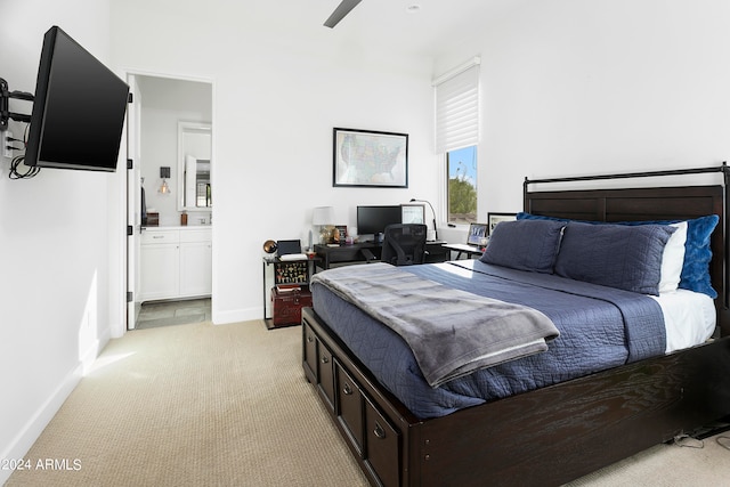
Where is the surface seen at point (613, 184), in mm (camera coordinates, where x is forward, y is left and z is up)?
(2816, -1831, 438)

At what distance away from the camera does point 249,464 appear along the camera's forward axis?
1785 mm

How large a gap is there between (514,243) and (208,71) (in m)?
3.32

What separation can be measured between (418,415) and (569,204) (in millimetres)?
2467

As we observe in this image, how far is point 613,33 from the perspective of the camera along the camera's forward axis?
2766 mm

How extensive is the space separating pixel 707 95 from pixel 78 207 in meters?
4.08

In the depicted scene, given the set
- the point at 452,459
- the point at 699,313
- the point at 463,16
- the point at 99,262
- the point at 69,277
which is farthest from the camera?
the point at 463,16

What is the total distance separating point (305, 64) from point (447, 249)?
102 inches

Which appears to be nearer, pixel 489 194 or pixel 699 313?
pixel 699 313

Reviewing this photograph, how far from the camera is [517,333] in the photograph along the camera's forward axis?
1412 mm

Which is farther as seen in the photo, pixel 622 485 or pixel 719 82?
pixel 719 82

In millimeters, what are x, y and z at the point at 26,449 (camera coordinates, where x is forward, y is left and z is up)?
(1849, 1639, -1000)

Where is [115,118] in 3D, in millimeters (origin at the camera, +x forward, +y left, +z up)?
(2295, 1499, 755)

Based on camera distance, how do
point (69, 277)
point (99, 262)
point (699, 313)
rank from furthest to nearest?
point (99, 262), point (69, 277), point (699, 313)

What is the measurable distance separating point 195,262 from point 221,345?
195 cm

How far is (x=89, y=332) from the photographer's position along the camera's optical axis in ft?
9.50

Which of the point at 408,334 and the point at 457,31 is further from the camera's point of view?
the point at 457,31

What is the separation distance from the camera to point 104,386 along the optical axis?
257cm

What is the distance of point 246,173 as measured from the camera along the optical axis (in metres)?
3.99

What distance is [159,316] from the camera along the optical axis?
168 inches

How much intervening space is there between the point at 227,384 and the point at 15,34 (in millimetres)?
2216

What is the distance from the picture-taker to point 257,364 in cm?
293

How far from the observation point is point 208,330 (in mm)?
3758
